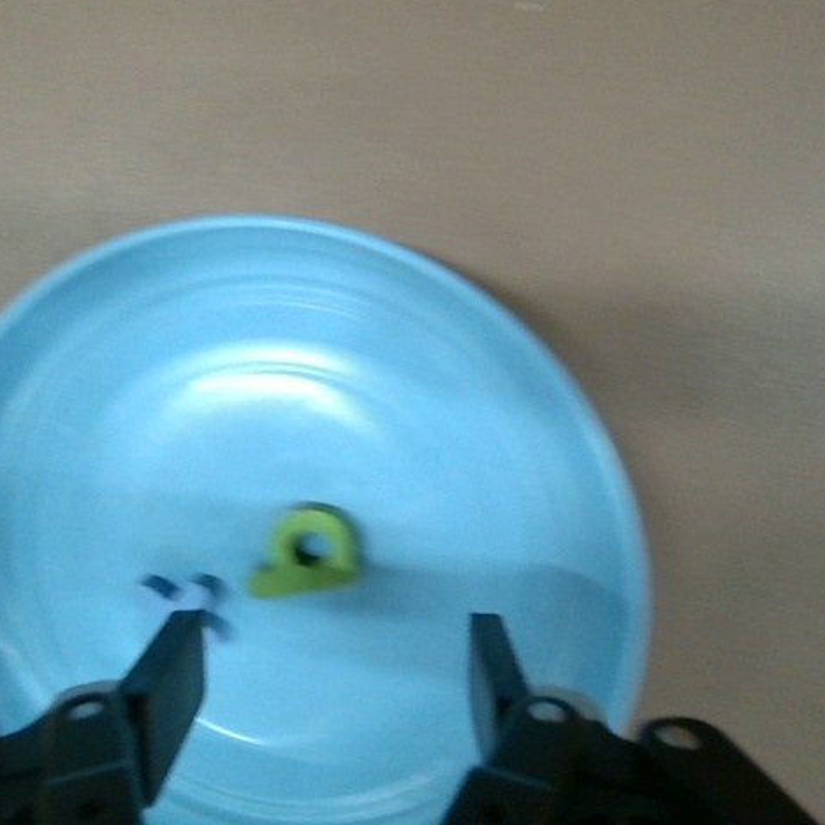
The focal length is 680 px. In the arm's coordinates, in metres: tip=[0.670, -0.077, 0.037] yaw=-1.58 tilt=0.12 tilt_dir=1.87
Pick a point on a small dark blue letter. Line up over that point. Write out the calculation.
Small dark blue letter: pixel (182, 591)
Where the gripper would land: (353, 614)
Error right in the picture ≈ -0.050 m
Error up in the picture ≈ 0.006 m
Picture right, in the arm's axes = (cos(yaw), sin(yaw)) = (cos(-1.58), sin(-1.58)) = (-0.009, -1.000)
Picture up, in the arm's axes = (-sin(yaw), cos(yaw)) = (1.000, -0.009)
Move = error right × picture right + error up × picture up = -0.050 × (-0.009, -1.000) + 0.006 × (1.000, -0.009) = (0.006, 0.050) m
New position = tip + move = (0.670, -0.077) + (0.006, 0.050) = (0.676, -0.027) m
Distance to move = √(0.006² + 0.050²) = 0.050 m
Already lined up (within 0.02 m)? 0.050 ≥ 0.02, so no
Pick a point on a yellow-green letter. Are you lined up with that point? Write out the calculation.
Yellow-green letter: pixel (308, 554)
Where the gripper would land: (353, 614)
Error right in the picture ≈ -0.012 m
Error up in the picture ≈ 0.017 m
Picture right, in the arm's axes = (cos(yaw), sin(yaw)) = (cos(-1.58), sin(-1.58)) = (-0.009, -1.000)
Picture up, in the arm's axes = (-sin(yaw), cos(yaw)) = (1.000, -0.009)
Move = error right × picture right + error up × picture up = -0.012 × (-0.009, -1.000) + 0.017 × (1.000, -0.009) = (0.017, 0.012) m
New position = tip + move = (0.670, -0.077) + (0.017, 0.012) = (0.687, -0.065) m
Distance to move = √(0.017² + 0.012²) = 0.021 m
Lined up (within 0.02 m)? 0.021 ≥ 0.02, so no
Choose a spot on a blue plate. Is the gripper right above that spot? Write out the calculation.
Blue plate: pixel (20, 386)
Where the gripper would land: (353, 614)
Error right in the picture ≈ -0.088 m
Error up in the picture ≈ 0.067 m
Picture right, in the arm's axes = (cos(yaw), sin(yaw)) = (cos(-1.58), sin(-1.58)) = (-0.009, -1.000)
Picture up, in the arm's axes = (-sin(yaw), cos(yaw)) = (1.000, -0.009)
Move = error right × picture right + error up × picture up = -0.088 × (-0.009, -1.000) + 0.067 × (1.000, -0.009) = (0.068, 0.087) m
New position = tip + move = (0.670, -0.077) + (0.068, 0.087) = (0.738, 0.010) m
Distance to move = √(0.068² + 0.087²) = 0.110 m
Lined up (within 0.02 m)? 0.110 ≥ 0.02, so no
